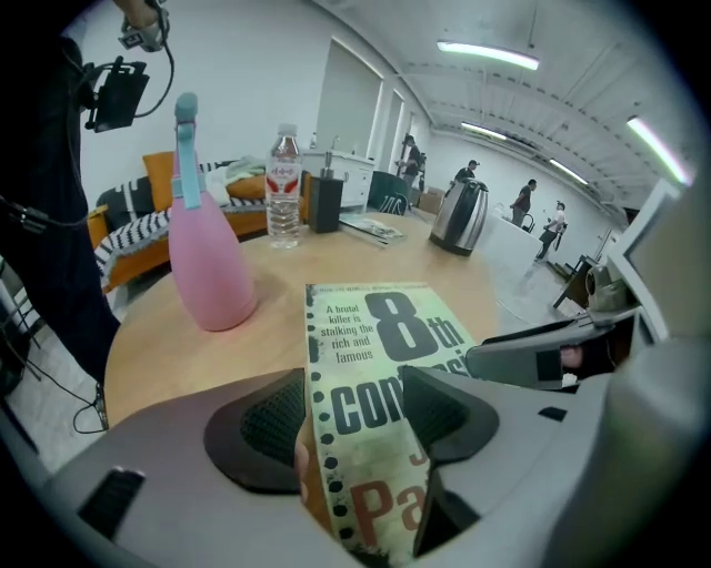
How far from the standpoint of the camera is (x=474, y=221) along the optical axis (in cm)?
39.7

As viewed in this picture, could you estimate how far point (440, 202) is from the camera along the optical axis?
3.822 m

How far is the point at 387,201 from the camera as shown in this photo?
2176 millimetres

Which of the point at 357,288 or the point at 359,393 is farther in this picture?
the point at 357,288

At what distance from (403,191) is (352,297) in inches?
110.09

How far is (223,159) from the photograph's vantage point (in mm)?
1020

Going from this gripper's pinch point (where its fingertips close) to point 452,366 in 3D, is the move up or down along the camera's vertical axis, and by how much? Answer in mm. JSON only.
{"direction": "down", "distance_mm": 31}

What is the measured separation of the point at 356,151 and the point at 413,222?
92.44 inches

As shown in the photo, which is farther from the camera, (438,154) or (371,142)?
(438,154)

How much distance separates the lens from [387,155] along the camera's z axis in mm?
3160

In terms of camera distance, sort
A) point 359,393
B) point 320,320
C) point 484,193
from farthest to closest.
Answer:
point 484,193
point 320,320
point 359,393

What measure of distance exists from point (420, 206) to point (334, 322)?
4924 mm

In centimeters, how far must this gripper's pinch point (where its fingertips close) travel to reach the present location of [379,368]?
4.4

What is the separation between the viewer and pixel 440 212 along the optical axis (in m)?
0.456

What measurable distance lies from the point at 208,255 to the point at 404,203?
2.579 metres

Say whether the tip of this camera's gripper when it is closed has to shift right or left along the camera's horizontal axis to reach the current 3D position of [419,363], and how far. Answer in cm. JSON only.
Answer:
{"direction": "right", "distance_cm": 5.7}

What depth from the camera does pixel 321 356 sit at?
0.148 meters

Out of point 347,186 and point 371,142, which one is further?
point 371,142

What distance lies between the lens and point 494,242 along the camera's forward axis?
193.9cm

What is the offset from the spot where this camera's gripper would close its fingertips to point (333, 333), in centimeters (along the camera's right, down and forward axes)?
(-2.9, -0.4, 6.1)

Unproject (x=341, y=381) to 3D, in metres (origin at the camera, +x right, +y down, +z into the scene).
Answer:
(-0.011, 0.080, 0.131)

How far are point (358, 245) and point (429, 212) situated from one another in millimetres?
4646

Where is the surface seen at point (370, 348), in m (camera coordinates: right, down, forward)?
(0.016, 0.063, 0.162)

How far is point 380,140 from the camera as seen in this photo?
2.576 meters

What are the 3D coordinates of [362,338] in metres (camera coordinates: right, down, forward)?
(0.009, 0.055, 0.170)

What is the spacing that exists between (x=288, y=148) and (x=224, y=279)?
225mm

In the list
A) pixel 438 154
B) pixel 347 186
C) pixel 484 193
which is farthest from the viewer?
pixel 438 154
